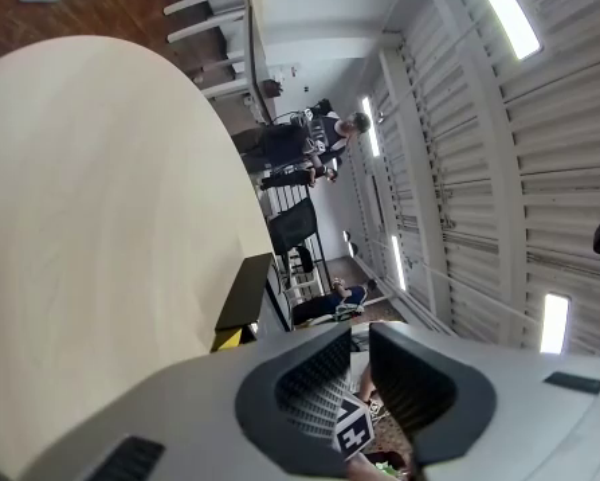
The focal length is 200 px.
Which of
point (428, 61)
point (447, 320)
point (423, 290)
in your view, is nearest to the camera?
point (428, 61)

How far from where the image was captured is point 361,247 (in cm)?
392.3

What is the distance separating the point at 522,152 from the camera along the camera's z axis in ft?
3.333

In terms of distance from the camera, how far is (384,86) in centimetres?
292.1

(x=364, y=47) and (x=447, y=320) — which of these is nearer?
(x=364, y=47)

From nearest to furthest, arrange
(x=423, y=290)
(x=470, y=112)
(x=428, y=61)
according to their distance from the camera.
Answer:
(x=470, y=112) → (x=428, y=61) → (x=423, y=290)

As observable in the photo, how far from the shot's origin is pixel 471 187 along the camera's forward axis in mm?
1882

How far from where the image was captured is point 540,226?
1028mm

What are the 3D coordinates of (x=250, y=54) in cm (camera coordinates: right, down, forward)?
(-42.6, -125.6, 111.0)

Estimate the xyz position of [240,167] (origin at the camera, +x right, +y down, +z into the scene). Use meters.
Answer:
(-0.207, -0.242, 0.672)

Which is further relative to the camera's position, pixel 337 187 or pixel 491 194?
pixel 337 187

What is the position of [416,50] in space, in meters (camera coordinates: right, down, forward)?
(1.543, -2.848, 1.901)

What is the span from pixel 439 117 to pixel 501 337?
10.005 feet

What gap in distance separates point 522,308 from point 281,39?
4751mm

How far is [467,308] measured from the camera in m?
2.401

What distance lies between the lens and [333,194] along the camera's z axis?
12.586ft

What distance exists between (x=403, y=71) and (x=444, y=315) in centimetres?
431.3

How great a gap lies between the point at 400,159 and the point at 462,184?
143.6 cm

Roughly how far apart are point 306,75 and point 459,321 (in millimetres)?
5358

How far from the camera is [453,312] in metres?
2.825

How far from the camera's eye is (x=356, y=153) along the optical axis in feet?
11.876

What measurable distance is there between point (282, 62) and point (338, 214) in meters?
2.920
